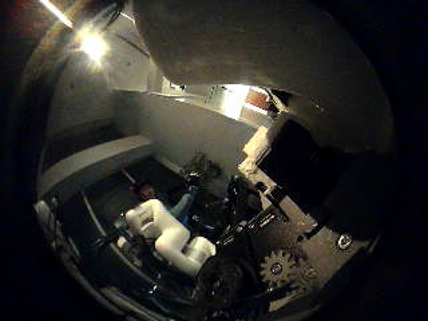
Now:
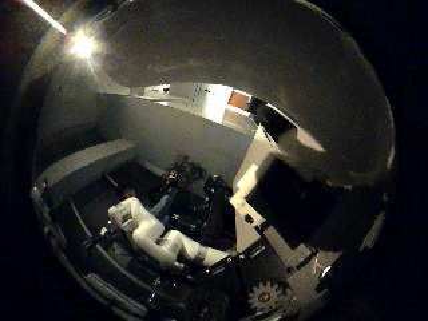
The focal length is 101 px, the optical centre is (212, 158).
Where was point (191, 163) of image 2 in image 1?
[210, 161]
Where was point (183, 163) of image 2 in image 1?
[202, 161]
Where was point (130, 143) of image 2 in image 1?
[146, 140]
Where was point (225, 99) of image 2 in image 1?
[242, 97]
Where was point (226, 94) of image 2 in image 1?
[243, 92]
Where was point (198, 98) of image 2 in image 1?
[215, 95]
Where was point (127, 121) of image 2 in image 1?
[144, 117]
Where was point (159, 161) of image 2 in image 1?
[177, 158]
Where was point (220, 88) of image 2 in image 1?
[236, 85]
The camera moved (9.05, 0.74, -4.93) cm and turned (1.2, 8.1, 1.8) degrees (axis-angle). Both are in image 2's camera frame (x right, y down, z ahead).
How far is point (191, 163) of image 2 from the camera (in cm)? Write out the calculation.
Same point in image 1: (210, 161)
Lens distortion: small
With the camera's turn undone = (210, 161) rotated by (-1.2, -8.1, -1.8) degrees = (196, 163)
Shift in x = 196 - 191 = 5 px, too small to triangulate
Depth ≈ 238.8 cm
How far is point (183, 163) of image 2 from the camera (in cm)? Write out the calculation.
Same point in image 1: (202, 161)
Lens distortion: small
With the camera's turn undone = (202, 161) rotated by (-1.2, -8.1, -1.8) degrees = (187, 164)
Shift in x = 187 - 183 = 4 px, too small to triangulate
Depth ≈ 242.0 cm
